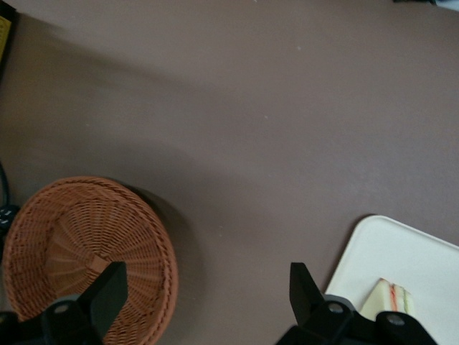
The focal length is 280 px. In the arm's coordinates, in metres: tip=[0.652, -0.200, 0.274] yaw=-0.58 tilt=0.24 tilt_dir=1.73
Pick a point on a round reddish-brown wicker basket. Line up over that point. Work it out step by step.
Round reddish-brown wicker basket: pixel (86, 251)
Spot straight below the gripper: (250, 211)
Error right in the image ≈ -0.274 m
Error up in the image ≈ -0.069 m
Image right, in the arm's axes = (cos(yaw), sin(yaw)) = (cos(-0.58), sin(-0.58)) = (0.836, -0.548)
Image up, in the arm's axes = (-sin(yaw), cos(yaw)) = (0.548, 0.836)
Move = error right × image right + error up × image up = -0.274 × (0.836, -0.548) + (-0.069) × (0.548, 0.836) = (-0.267, 0.092) m
New position = tip + move = (0.652, -0.200) + (-0.267, 0.092) = (0.385, -0.108) m
Length of the move = √((-0.267)² + 0.092²) = 0.282 m
Already lined up (within 0.02 m)? 0.282 ≥ 0.02, so no
